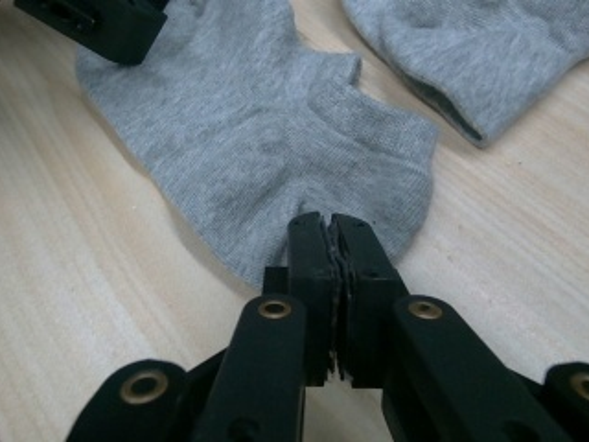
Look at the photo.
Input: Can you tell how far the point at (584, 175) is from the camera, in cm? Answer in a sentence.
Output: That's 12 cm.
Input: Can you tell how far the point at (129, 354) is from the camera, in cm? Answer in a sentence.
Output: That's 11 cm.
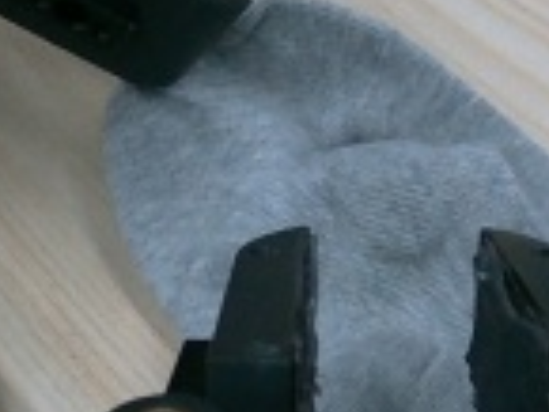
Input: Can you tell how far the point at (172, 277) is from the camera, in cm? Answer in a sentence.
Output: That's 15 cm.
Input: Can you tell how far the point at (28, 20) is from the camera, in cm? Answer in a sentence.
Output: That's 14 cm.
